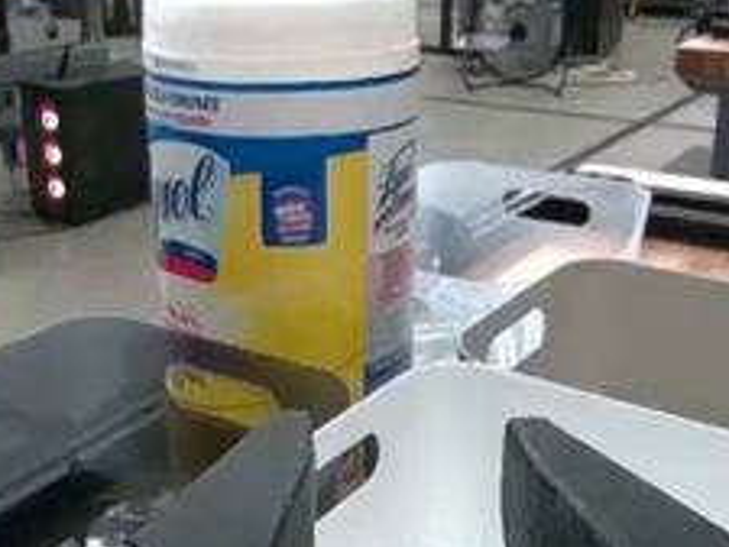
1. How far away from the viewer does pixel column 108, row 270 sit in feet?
10.1 feet.
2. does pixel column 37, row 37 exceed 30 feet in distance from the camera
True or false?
False.
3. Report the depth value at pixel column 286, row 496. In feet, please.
0.3 feet.
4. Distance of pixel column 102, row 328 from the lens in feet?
1.4 feet.
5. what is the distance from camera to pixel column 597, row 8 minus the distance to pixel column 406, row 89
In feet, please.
16.6 feet.
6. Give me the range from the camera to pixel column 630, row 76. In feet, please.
17.6 feet.
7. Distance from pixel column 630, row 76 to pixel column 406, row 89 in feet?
17.1 feet.
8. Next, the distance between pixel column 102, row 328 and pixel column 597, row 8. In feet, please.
17.6 feet.
